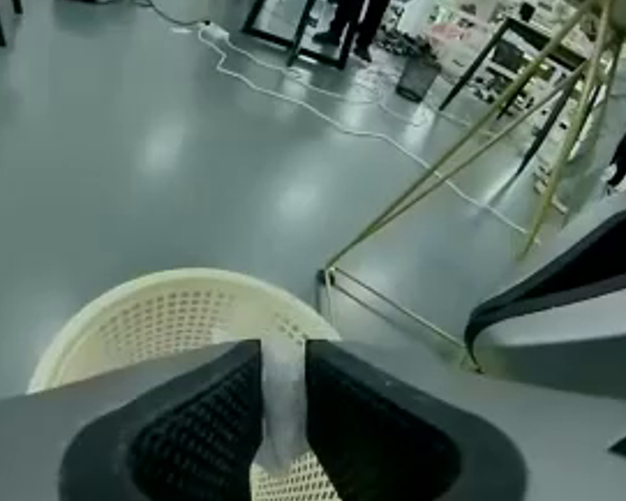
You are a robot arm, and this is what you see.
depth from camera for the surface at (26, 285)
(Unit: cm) I'd say 50.3 cm.
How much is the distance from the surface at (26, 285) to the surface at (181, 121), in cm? I get 69.6 cm.
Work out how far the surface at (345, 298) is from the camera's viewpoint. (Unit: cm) I'd estimate 77.4 cm.
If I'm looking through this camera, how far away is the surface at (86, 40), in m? I'd estimate 1.136 m.
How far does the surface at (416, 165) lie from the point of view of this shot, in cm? 143.0 cm, roughly.
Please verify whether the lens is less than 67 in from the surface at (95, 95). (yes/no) yes
